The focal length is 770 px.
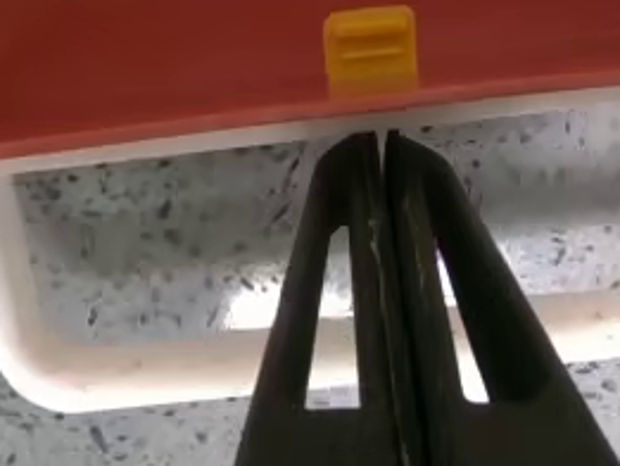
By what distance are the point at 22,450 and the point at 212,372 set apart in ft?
0.202

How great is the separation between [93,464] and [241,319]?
54mm

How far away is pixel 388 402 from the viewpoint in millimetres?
85

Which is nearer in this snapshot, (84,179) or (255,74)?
(255,74)

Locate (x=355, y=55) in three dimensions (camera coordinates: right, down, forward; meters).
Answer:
(0.007, -0.028, 0.119)

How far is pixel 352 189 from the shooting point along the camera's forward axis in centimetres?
11.5

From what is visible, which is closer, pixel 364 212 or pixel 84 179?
pixel 364 212

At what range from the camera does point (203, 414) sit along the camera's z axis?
0.191 m

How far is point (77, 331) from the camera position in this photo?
18.6 cm

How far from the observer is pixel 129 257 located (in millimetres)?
181

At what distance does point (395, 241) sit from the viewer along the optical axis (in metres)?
0.105

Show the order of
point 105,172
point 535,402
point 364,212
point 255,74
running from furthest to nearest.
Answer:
point 105,172
point 255,74
point 364,212
point 535,402

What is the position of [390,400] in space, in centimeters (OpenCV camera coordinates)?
(0.9, 1.8, 8.5)

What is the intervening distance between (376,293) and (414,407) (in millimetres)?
17

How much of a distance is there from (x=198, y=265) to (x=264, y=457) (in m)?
0.105

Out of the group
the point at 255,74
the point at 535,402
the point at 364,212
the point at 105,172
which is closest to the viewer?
the point at 535,402

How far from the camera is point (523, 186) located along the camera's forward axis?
0.176m

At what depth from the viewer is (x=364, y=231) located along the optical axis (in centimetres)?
10.7

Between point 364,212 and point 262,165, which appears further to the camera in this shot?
point 262,165

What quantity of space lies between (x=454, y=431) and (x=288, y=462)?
0.056ft

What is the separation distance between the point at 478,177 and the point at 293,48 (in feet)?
0.173

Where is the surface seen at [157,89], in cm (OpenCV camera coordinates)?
(-3.1, -3.0, 15.9)

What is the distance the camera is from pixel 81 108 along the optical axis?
16.0 cm
